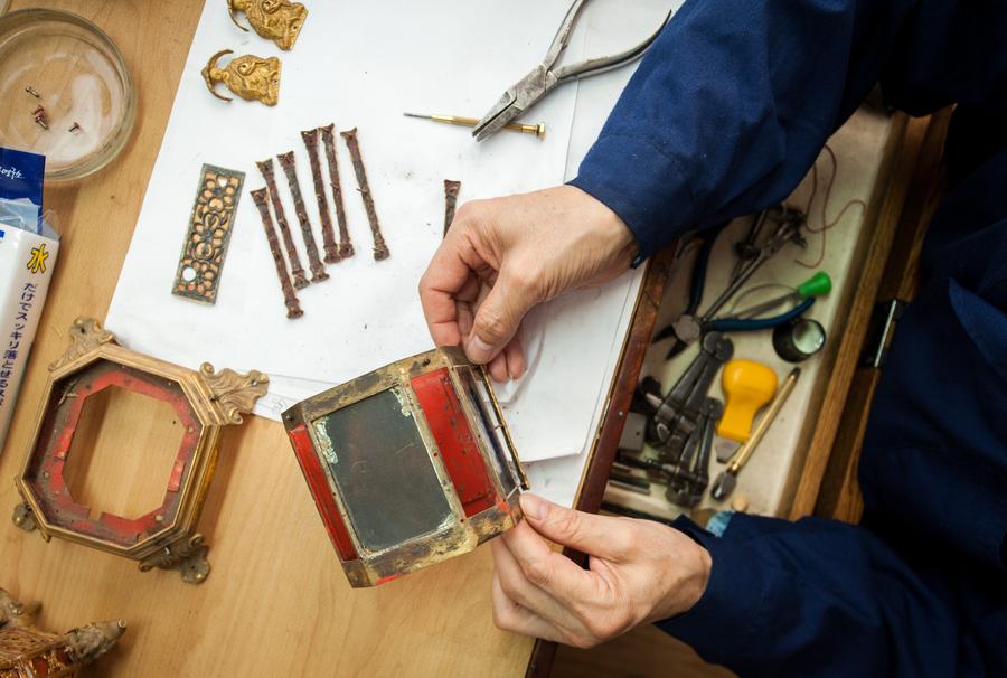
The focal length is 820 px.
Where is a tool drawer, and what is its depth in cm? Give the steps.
Pixel: (777, 339)
Opposite edges: (666, 517), (907, 121)
Size in pixels = √((907 - 666)² + (517 - 121)²) = 464 px
Physical size ≈ 34.2 cm
Distance = focal length × physical size / size in pixels = 820 × 34.2 / 464 = 60.4 cm
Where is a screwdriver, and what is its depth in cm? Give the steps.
Pixel: (476, 122)
Opposite edges: (403, 114), (544, 131)
Size in pixels = √((544 - 403)² + (131 - 114)²) = 142 px
Physical size ≈ 8.1 cm
Distance = focal length × physical size / size in pixels = 820 × 8.1 / 142 = 46.8 cm
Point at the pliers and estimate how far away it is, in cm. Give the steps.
Pixel: (730, 323)
Opposite edges: (666, 357), (801, 222)
Size in pixels = √((801 - 666)² + (357 - 222)²) = 191 px
Physical size ≈ 13.9 cm
Distance = focal length × physical size / size in pixels = 820 × 13.9 / 191 = 59.7 cm
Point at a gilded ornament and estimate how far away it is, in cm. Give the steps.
Pixel: (245, 77)
Opposite edges: (203, 69), (279, 83)
Size in pixels = √((279 - 203)² + (83 - 69)²) = 77 px
Physical size ≈ 4.5 cm
Distance = focal length × physical size / size in pixels = 820 × 4.5 / 77 = 47.9 cm
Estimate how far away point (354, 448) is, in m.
0.39
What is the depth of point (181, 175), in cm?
48.0
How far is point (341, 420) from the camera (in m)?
0.39
